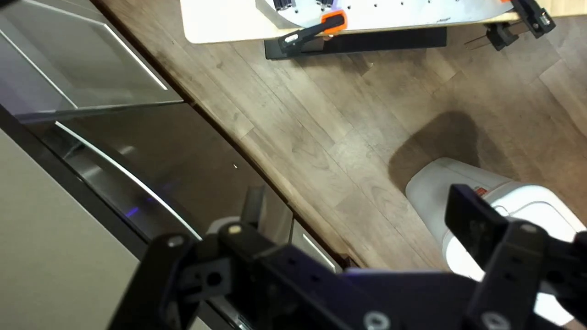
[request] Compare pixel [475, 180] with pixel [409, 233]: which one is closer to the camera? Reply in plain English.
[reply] It looks like pixel [475, 180] is nearer.
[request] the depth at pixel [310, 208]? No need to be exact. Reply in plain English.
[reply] I'd say 1470 mm.
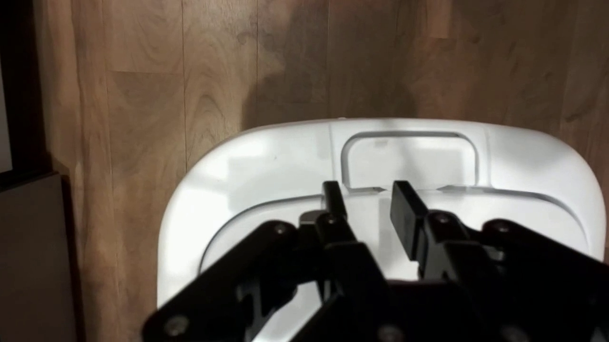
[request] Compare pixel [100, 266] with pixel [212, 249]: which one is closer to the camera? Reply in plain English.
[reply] It looks like pixel [212, 249] is nearer.
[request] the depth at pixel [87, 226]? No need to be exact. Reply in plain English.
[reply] I'd say 753 mm.
